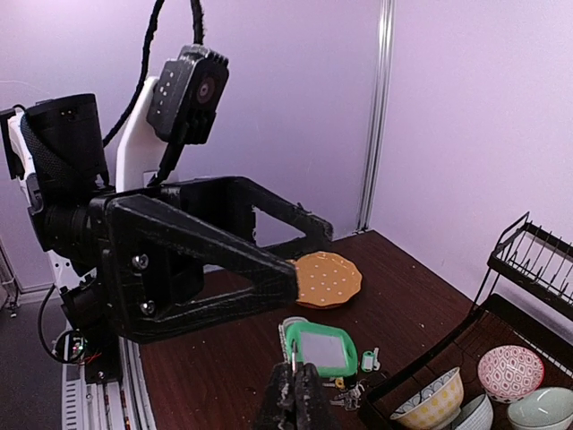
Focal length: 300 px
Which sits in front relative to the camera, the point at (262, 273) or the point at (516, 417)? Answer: the point at (262, 273)
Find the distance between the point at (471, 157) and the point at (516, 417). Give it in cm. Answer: about 52.2cm
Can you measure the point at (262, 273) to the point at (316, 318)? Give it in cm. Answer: about 50.8cm
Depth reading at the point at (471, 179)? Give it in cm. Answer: about 59.7cm
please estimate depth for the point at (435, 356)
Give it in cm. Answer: about 46.6cm
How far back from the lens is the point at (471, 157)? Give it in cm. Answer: about 58.7cm
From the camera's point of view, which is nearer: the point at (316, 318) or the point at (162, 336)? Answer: the point at (162, 336)
